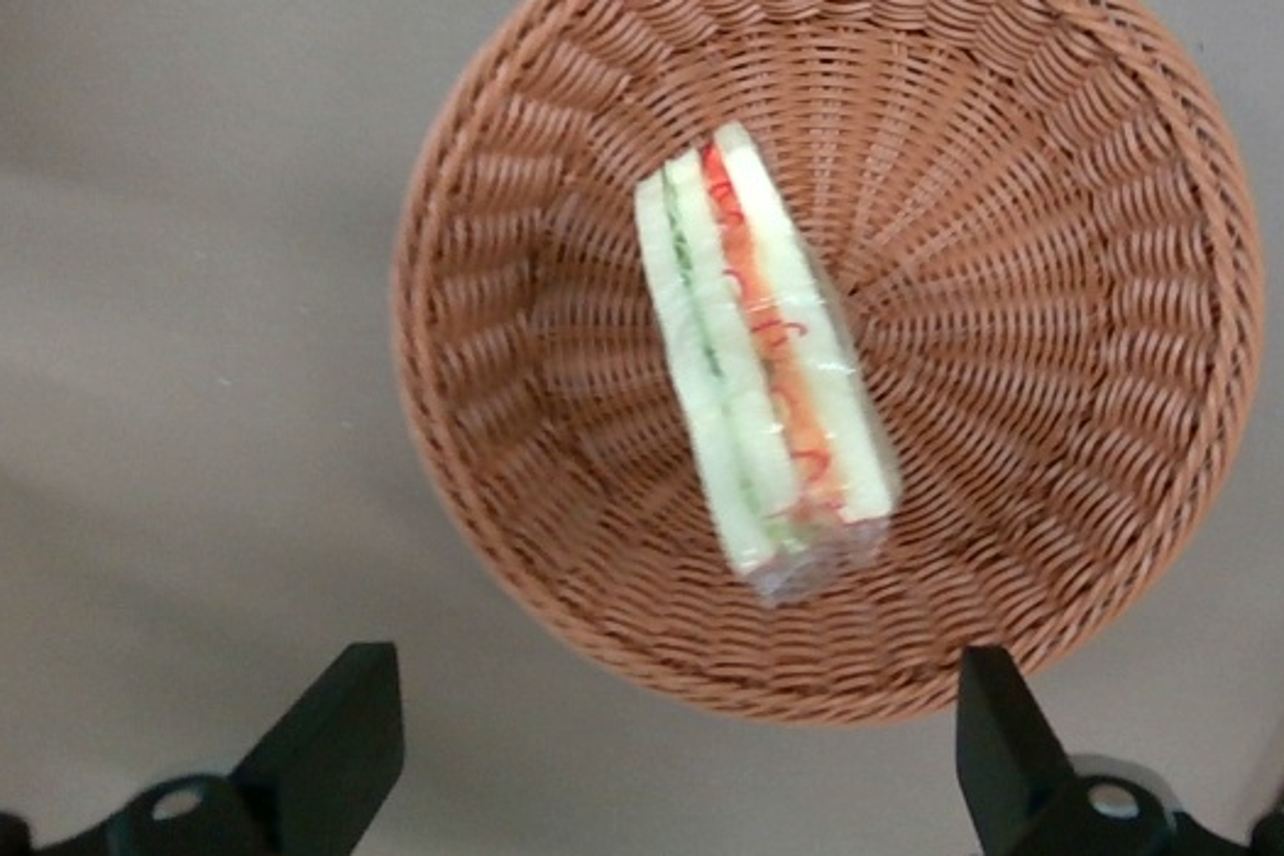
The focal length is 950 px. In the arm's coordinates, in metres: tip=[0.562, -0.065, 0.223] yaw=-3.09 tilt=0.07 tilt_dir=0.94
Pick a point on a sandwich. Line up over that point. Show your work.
Sandwich: pixel (764, 355)
Spot straight below the gripper: (730, 452)
Offset right in the image ≈ 0.009 m
Offset up in the image ≈ 0.026 m
Image right, in the arm's axes = (cos(yaw), sin(yaw)) = (cos(-3.09), sin(-3.09)) = (-0.999, -0.052)
Image up, in the arm's axes = (-sin(yaw), cos(yaw)) = (0.052, -0.999)
Move = offset right · image right + offset up · image up = 0.009 · (-0.999, -0.052) + 0.026 · (0.052, -0.999) = (-0.008, -0.026) m
Target = tip + move = (0.562, -0.065) + (-0.008, -0.026) = (0.554, -0.091) m
Distance to move = √((-0.008)² + (-0.026)²) = 0.027 m
Lined up before the move (within 0.02 m)? 0.027 ≥ 0.02, so no
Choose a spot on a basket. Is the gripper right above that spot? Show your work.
Basket: pixel (1045, 243)
Spot straight below the gripper: (730, 452)
Offset right in the image ≈ 0.111 m
Offset up in the image ≈ 0.050 m
Image right, in the arm's axes = (cos(yaw), sin(yaw)) = (cos(-3.09), sin(-3.09)) = (-0.999, -0.052)
Image up, in the arm's axes = (-sin(yaw), cos(yaw)) = (0.052, -0.999)
Move = offset right · image right + offset up · image up = 0.111 · (-0.999, -0.052) + 0.050 · (0.052, -0.999) = (-0.108, -0.056) m
Target = tip + move = (0.562, -0.065) + (-0.108, -0.056) = (0.454, -0.121) m
Distance to move = √((-0.108)² + (-0.056)²) = 0.122 m
Lined up (within 0.02 m)? 0.122 ≥ 0.02, so no
